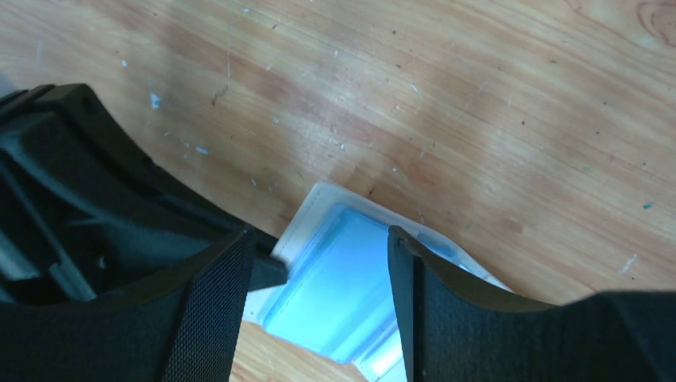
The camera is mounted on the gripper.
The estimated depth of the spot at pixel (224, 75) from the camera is 18.8 cm.
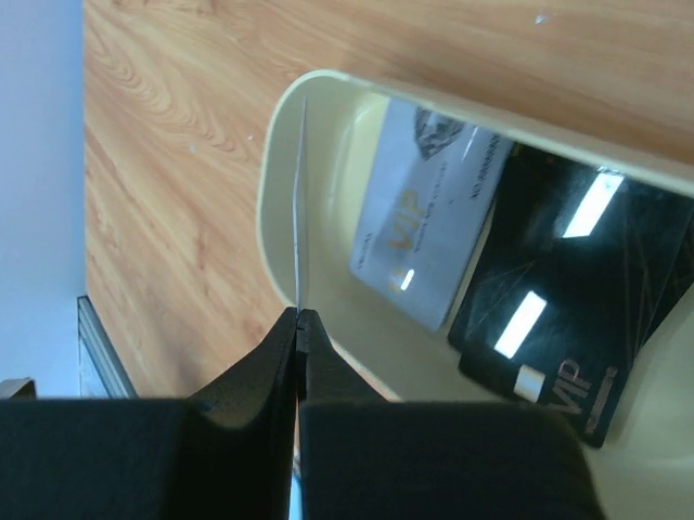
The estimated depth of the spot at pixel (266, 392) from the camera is 7.9 cm.
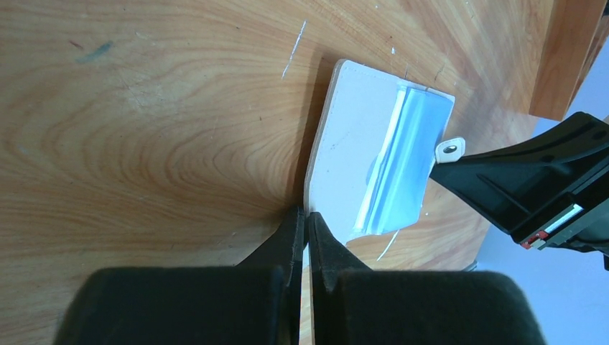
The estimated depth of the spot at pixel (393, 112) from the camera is 17.2 cm.
